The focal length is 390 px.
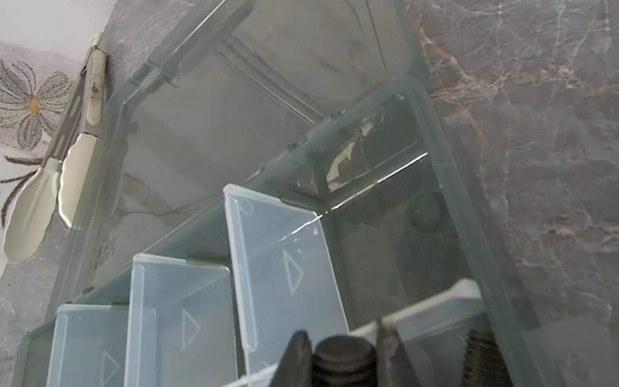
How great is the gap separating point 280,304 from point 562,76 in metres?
0.13

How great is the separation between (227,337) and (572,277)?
0.519 feet

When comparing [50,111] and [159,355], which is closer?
[159,355]

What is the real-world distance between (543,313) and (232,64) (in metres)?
0.24

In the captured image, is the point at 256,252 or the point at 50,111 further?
the point at 50,111

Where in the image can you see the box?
[466,229]

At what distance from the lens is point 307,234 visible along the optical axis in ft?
0.59

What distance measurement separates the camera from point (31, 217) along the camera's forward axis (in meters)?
0.45

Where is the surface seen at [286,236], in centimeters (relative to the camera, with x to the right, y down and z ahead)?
(-0.8, 1.5, 16.7)

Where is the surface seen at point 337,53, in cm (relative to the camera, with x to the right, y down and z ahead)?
(1.6, -7.3, 21.0)

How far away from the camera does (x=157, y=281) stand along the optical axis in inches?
7.75

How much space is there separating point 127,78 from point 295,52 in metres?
0.24

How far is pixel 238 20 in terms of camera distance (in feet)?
0.95

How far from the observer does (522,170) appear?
0.459 feet

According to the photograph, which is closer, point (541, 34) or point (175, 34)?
point (541, 34)

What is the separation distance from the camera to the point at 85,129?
15.63 inches

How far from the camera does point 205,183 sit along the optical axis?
0.886ft

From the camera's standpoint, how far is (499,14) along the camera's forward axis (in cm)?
15.5
